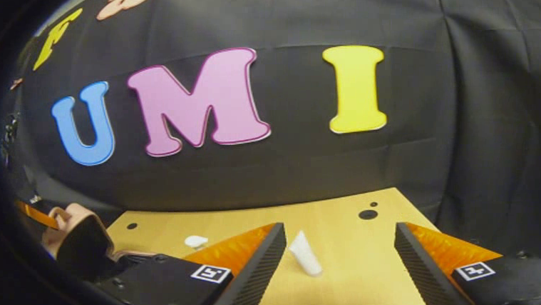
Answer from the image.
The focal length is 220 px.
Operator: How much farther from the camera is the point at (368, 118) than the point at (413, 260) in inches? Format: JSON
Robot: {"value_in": 18.0}
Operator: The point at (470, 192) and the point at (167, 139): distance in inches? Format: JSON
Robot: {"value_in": 39.7}
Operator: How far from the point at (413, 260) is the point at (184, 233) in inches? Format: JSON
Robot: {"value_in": 28.6}
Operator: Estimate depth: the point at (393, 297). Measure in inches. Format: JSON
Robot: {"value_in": 10.1}
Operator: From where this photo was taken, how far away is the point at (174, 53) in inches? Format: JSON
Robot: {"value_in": 18.9}
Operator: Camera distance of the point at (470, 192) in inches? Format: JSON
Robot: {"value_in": 18.7}
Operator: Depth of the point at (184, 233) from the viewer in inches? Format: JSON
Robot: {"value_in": 25.4}
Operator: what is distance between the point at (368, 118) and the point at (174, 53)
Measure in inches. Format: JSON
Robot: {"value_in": 23.3}
